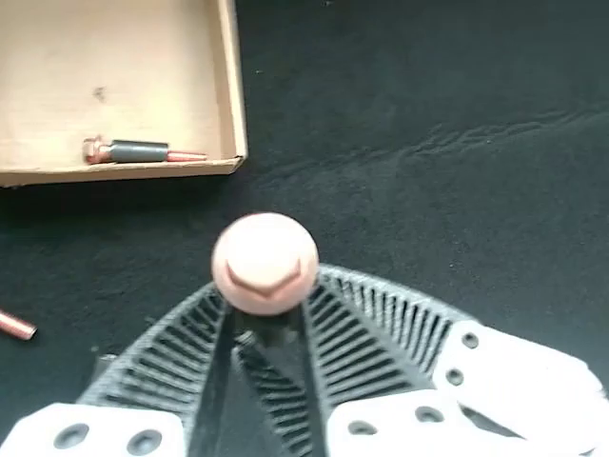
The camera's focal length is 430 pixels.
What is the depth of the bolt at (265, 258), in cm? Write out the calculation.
True size ≈ 2.3 cm
Edges: (265, 212), (265, 315)
Size in pixels = 315 - 212 = 103 px
Depth = focal length · true size / size in pixels = 430 · 2.3 / 103 = 9.6 cm
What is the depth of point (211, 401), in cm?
9.2
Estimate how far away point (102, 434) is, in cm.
7.2
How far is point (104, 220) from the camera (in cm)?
26.0
